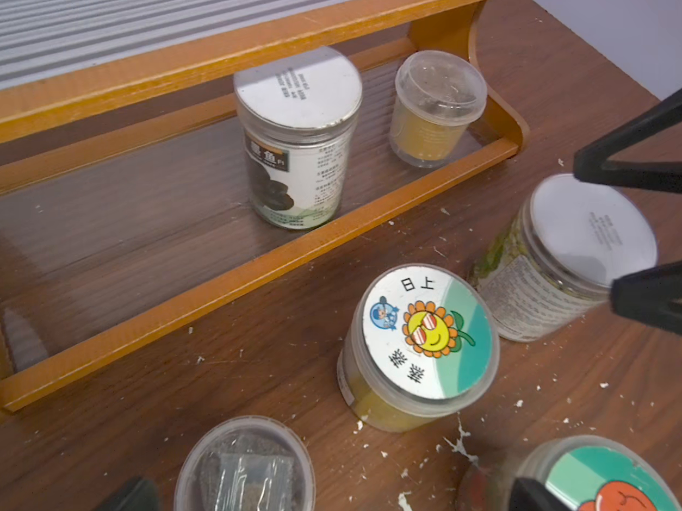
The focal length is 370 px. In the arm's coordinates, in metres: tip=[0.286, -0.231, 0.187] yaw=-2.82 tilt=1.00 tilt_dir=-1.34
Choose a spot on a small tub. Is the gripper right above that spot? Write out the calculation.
Small tub: at (423, 346)
Spot straight below the gripper: (300, 492)
Gap right in the image ≈ 0.064 m
Gap up in the image ≈ 0.065 m
Image right, in the arm's axes = (cos(yaw), sin(yaw)) = (cos(-2.82), sin(-2.82)) = (-0.949, -0.316)
Image up, in the arm's axes = (-sin(yaw), cos(yaw)) = (0.316, -0.949)
Move = gap right · image right + gap up · image up = 0.064 · (-0.949, -0.316) + 0.065 · (0.316, -0.949) = (-0.040, -0.082) m
New position = tip + move = (0.286, -0.231) + (-0.040, -0.082) = (0.246, -0.313) m
Length of the move = √((-0.040)² + (-0.082)²) = 0.091 m
Lined up (within 0.02 m)? 0.091 ≥ 0.02, so no
